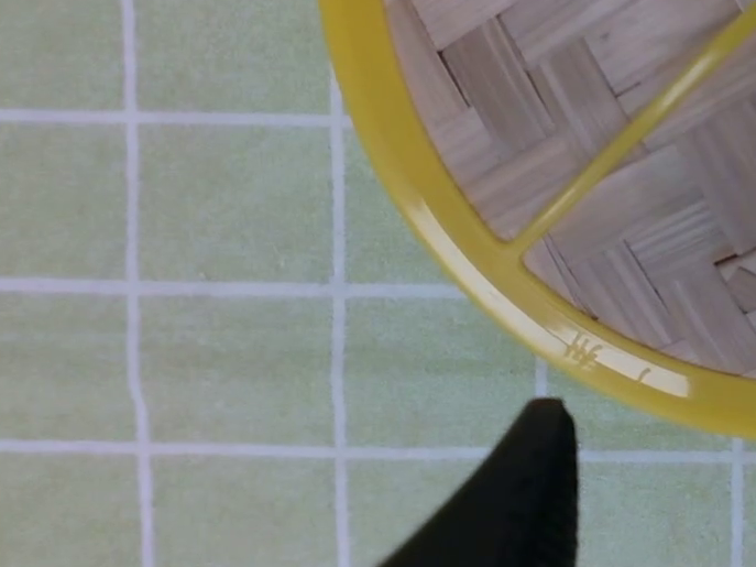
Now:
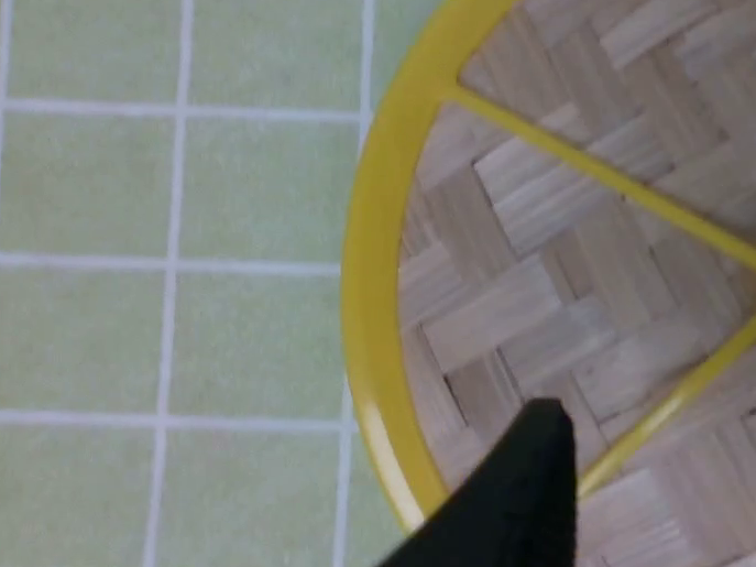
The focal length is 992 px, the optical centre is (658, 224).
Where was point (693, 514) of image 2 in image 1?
[727, 198]
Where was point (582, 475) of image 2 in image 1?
[601, 157]
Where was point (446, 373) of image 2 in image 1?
[440, 48]
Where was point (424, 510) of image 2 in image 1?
[426, 200]
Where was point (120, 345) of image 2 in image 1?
[76, 32]
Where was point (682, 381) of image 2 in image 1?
[712, 45]
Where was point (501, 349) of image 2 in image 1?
[501, 17]
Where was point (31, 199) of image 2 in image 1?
out of view
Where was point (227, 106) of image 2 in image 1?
out of view
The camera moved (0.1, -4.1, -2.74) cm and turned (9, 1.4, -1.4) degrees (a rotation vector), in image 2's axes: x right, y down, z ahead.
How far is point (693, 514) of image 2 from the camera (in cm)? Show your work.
Match in image 1: (727, 198)
Lens distortion: small
With the camera's turn undone = (727, 198) rotated by (-9, -1.4, 1.4) degrees = (702, 356)
Disparity in y = 356 − 514 = -158 px
Pixels from centre = 356 − 224 = 132 px
Depth = (focal length × move down − pixels from centre × move ahead) / disparity = (992 × (-4.1) − 132 × (-2.74)) / (-158) = (-4067.2 − (-361.68)) / (-158) = -3705.52 / (-158) = 23.5 cm
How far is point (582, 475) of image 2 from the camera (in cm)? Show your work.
Match in image 1: (601, 157)
Lens distortion: small
With the camera's turn undone = (601, 157) rotated by (-9, -1.4, 1.4) degrees = (576, 311)
Disparity in y = 311 − 475 = -164 px
Pixels from centre = 311 − 224 = 87 px
Depth = (focal length × move down − pixels from centre × move ahead) / disparity = (992 × (-4.1) − 87 × (-2.74)) / (-164) = (-4067.2 − (-238.38)) / (-164) = -3828.82 / (-164) = 23.3 cm
